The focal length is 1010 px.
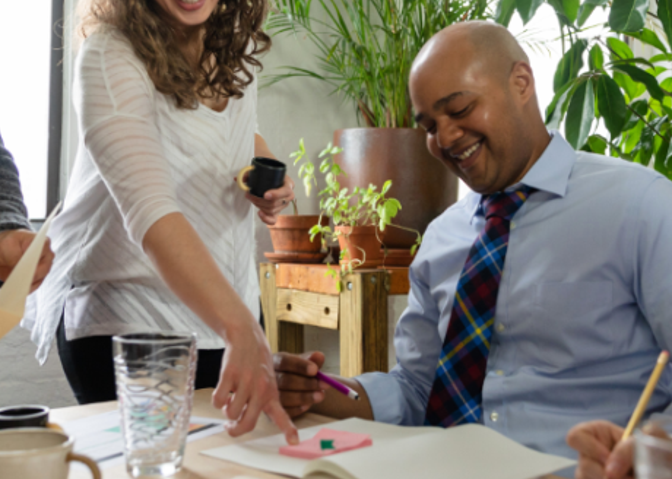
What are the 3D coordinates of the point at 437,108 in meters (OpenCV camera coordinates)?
(0.18, -0.24, 1.79)

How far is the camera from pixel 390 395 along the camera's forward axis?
1593 millimetres

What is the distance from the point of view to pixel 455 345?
1.68 metres

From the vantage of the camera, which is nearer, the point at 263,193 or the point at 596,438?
the point at 596,438

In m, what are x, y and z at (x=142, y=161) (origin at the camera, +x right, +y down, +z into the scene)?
(-0.29, -0.12, 1.54)

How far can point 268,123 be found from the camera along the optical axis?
3527 mm

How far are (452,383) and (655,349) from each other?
0.33m

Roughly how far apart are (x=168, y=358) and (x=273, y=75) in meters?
2.47

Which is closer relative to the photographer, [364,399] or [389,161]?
[364,399]

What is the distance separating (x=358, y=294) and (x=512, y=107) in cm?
110

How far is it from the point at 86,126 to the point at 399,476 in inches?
32.3

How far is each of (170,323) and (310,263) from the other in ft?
4.57

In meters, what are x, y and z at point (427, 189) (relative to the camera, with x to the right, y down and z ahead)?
(0.29, -0.16, 3.13)

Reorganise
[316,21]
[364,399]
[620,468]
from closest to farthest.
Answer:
[620,468] → [364,399] → [316,21]

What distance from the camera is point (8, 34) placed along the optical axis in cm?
330

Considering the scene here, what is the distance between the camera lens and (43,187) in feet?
11.1

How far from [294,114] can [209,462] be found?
250 centimetres

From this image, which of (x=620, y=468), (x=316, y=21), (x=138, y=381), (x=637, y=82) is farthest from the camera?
(x=316, y=21)

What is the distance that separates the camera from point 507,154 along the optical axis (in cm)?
178

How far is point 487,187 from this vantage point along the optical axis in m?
1.82

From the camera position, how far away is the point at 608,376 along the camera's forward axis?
5.30 ft

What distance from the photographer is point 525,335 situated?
1666 millimetres
